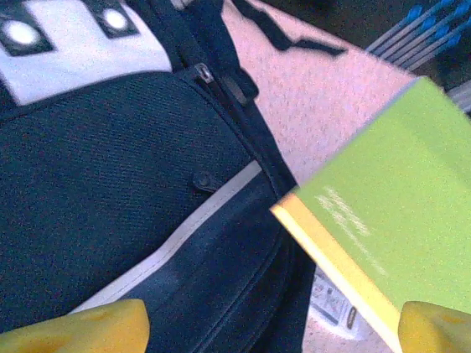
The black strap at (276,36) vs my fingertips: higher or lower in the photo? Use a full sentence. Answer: In the photo, the black strap at (276,36) appears higher than the fingertips.
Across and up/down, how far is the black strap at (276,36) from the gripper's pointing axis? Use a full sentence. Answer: In gripper coordinates, pointing the fingers straight at the black strap at (276,36) calls for a shift of 0.2 centimeters to the right and 6.8 centimeters up.
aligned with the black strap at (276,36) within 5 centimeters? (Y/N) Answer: N
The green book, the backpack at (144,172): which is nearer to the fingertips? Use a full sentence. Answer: The jaws are nearer to one of the green book and the backpack, namely the green book.
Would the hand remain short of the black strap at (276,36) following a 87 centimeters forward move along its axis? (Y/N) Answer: N
